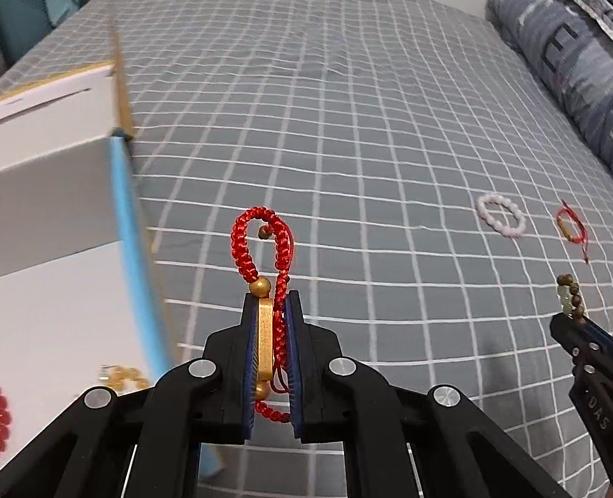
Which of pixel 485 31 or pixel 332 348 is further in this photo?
pixel 485 31

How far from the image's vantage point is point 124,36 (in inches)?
24.61

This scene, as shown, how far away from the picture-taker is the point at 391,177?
15.84 inches

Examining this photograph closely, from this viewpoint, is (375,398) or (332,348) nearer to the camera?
(375,398)

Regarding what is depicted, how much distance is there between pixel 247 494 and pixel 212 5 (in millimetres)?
1021

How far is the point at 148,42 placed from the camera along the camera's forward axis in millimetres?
607

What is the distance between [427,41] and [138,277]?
3.002 ft

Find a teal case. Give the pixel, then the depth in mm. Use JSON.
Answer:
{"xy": [27, 3], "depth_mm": 510}

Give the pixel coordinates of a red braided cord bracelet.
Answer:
(264, 243)

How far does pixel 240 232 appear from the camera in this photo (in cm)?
13.3

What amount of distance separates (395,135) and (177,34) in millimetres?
579

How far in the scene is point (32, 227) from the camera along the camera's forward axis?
225 millimetres

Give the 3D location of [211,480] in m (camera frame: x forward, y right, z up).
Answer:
(0.194, -0.062, -0.169)

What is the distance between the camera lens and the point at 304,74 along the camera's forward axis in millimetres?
557

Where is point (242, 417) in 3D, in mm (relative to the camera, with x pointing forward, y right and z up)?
(66, -13, -37)

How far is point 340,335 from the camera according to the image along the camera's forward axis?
0.273 meters

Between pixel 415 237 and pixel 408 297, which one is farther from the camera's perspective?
pixel 415 237

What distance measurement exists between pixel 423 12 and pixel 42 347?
1182 millimetres

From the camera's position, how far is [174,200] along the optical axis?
334 mm

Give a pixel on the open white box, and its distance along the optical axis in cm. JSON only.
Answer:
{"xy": [16, 303], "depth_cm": 23.1}
